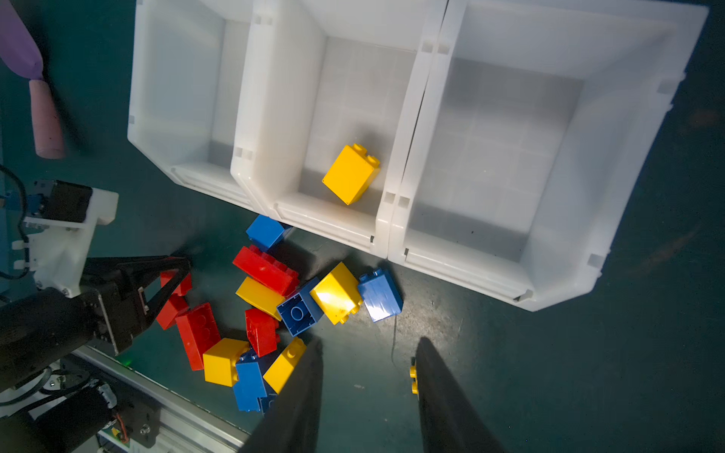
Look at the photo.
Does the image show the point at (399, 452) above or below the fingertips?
In the image, the point at (399, 452) is below the fingertips.
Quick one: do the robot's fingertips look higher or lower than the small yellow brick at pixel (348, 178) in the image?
The robot's fingertips are lower in the image.
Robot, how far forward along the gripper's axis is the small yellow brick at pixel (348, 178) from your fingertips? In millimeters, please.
Projected onto the approach axis, the distance from the fingertips to the small yellow brick at pixel (348, 178) comes to 147 mm.
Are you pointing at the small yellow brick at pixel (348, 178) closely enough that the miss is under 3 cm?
yes
